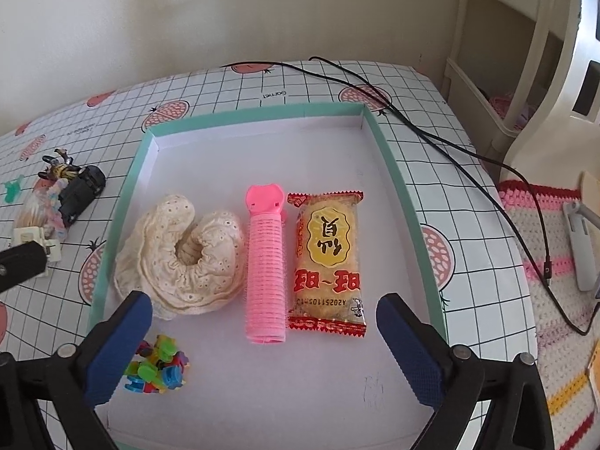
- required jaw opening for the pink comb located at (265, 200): 0.023 m
